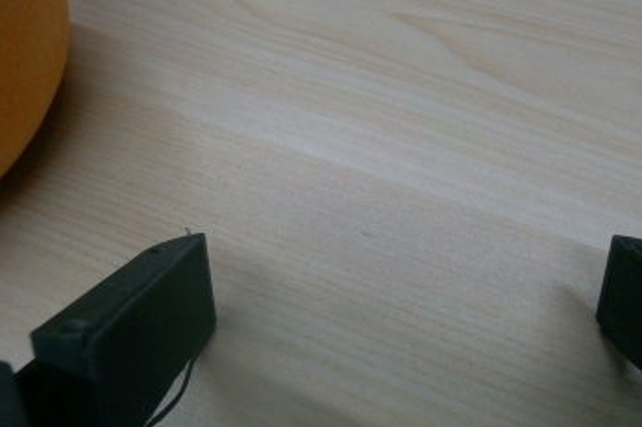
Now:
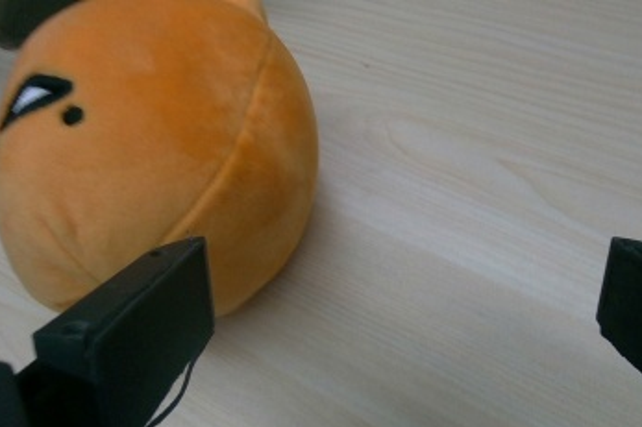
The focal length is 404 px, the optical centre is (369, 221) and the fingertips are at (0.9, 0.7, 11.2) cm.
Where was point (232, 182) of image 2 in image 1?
out of view
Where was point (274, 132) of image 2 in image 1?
out of view
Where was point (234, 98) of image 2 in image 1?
out of view
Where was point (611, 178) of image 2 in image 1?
[559, 28]
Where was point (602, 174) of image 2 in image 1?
[546, 25]
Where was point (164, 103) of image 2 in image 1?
out of view
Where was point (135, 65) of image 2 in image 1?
out of view
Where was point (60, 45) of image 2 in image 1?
out of view
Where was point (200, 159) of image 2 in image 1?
out of view
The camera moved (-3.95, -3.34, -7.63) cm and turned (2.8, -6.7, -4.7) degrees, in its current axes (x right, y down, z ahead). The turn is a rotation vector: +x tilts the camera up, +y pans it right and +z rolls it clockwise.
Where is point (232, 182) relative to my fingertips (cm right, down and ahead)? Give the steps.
In image 1: out of view, so can't triangulate
Depth ≈ 12.8 cm
Right of the camera = (x − centre x) × depth ÷ focal length = (232 − 369) × 12.8 ÷ 404 = -4.3 cm
Down from the camera = (y − centre y) × depth ÷ focal length = (182 − 221) × 12.8 ÷ 404 = -1.2 cm
Offset = (right, down, depth) − fingertips = (-4.3, -1.2, 12.8) − (0.9, 0.7, 11.2) = (-5.2, -1.9, 1.6) cm
If I closed now, would that point be between the fingertips? no
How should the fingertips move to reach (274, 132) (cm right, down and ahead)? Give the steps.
In image 1: out of view, so can't triangulate
Depth ≈ 14.0 cm
Right of the camera = (x − centre x) × depth ÷ focal length = (274 − 369) × 14.0 ÷ 404 = -3.3 cm
Down from the camera = (y − centre y) × depth ÷ focal length = (132 − 221) × 14.0 ÷ 404 = -3.1 cm
Offset = (right, down, depth) − fingertips = (-3.3, -3.1, 14.0) − (0.9, 0.7, 11.2) = (-4.2, -3.8, 2.8) cm
If I closed now, would that point be between the fingertips? no
